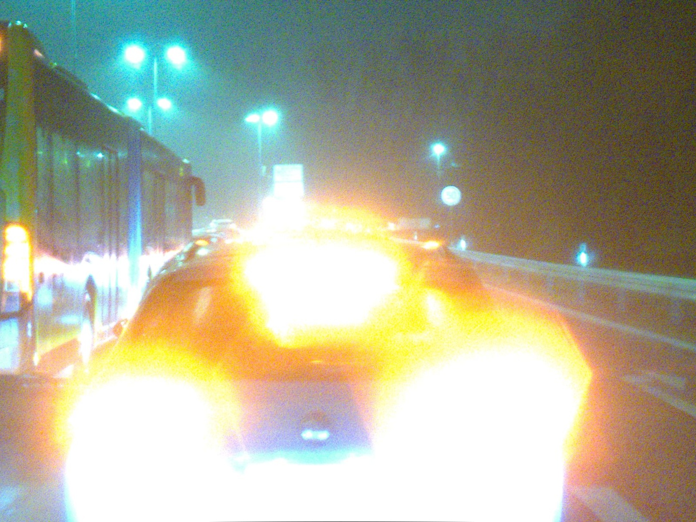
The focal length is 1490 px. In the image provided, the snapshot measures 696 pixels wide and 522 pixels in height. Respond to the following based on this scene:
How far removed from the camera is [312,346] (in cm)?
476

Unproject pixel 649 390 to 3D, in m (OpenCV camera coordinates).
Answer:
(2.89, 1.23, 14.35)

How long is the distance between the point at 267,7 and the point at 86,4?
4211 centimetres

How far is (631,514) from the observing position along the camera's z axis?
8178 millimetres

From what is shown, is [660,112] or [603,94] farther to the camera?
[603,94]

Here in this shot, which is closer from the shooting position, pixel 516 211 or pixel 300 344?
pixel 300 344

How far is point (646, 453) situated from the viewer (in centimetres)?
1035

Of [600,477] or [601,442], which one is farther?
[601,442]

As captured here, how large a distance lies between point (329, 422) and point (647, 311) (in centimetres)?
2381

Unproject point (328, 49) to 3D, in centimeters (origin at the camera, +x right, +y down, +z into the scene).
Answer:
(-7, -69, 490)

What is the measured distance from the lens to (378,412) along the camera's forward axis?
4.72 metres

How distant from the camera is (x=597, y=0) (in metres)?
51.9

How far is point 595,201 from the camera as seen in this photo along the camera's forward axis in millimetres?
58476

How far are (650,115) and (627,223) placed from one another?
352 inches

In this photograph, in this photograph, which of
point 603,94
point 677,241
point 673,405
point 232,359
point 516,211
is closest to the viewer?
point 232,359

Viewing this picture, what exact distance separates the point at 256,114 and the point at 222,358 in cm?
79

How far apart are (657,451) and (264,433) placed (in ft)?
21.1

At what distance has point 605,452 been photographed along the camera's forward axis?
10.3 meters

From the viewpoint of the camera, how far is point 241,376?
4734mm

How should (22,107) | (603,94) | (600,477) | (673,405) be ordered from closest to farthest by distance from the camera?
(600,477), (22,107), (673,405), (603,94)

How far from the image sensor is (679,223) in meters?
43.4

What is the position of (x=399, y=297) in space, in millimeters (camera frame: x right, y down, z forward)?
(176, 125, 5122)

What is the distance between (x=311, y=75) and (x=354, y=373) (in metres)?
0.96
